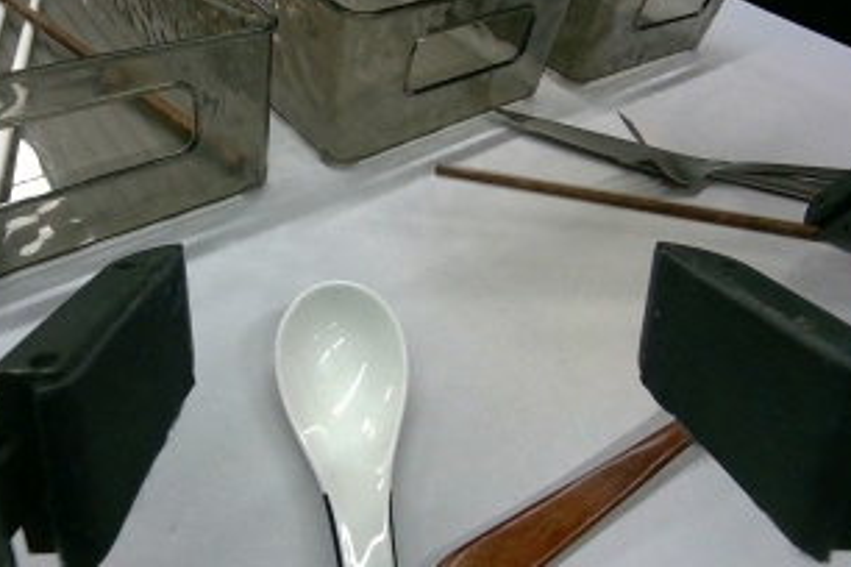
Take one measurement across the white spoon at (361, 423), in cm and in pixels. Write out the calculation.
Real size ≈ 3.4 cm
Opposite edges: (290, 423), (401, 423)
Size in the image = 401 − 290 = 111 px
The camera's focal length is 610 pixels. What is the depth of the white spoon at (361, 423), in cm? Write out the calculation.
Distance from the camera = focal length × real size ÷ size in the image = 610 × 3.4 ÷ 111 = 18.7 cm
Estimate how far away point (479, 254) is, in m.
0.255
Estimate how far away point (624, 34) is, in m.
0.360
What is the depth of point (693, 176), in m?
0.307
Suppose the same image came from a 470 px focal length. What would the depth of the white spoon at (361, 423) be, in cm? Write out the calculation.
Distance from the camera = focal length × real size ÷ size in the image = 470 × 3.4 ÷ 111 = 14.4 cm
